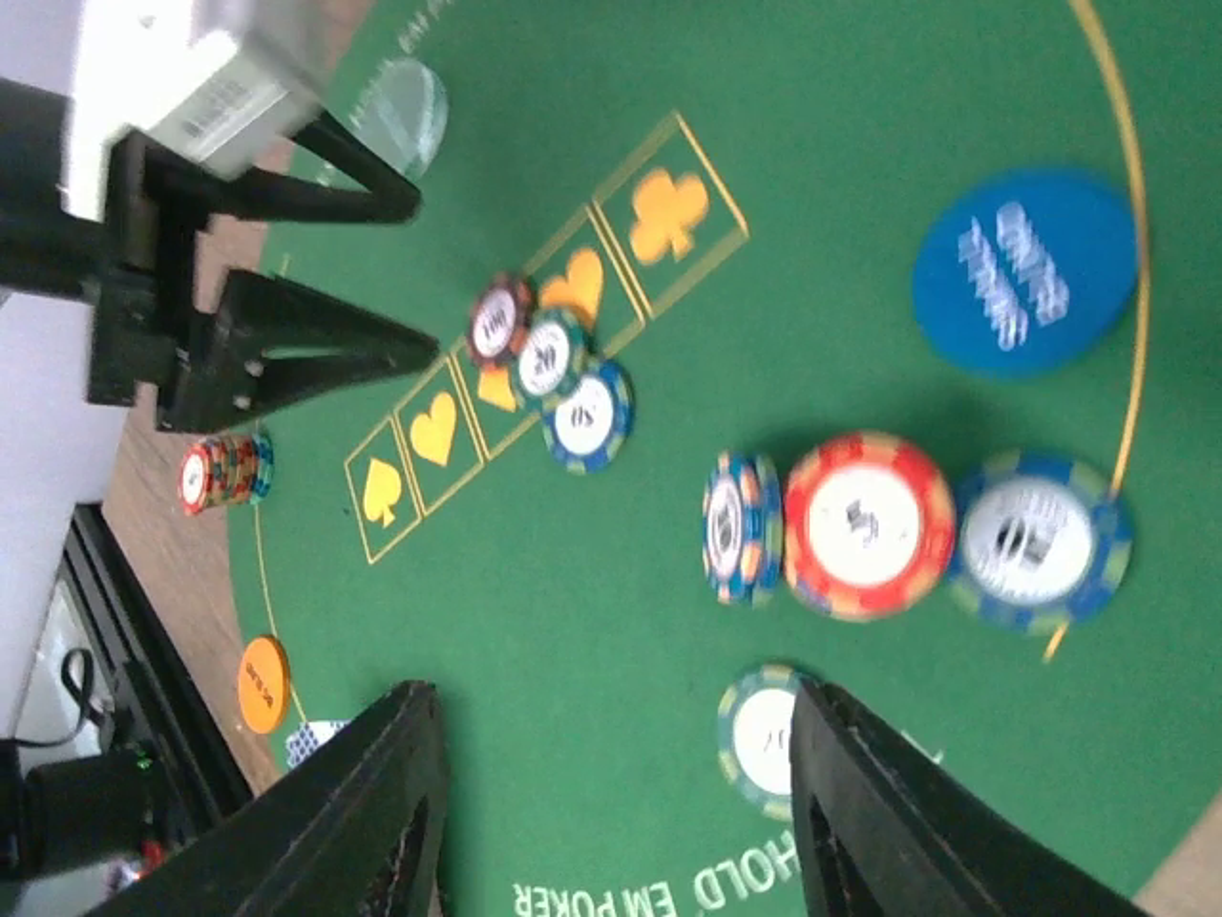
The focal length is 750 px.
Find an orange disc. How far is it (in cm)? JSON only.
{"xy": [264, 663], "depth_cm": 39.1}
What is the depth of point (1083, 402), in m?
0.169
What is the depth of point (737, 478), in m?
0.200
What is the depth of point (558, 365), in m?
0.269
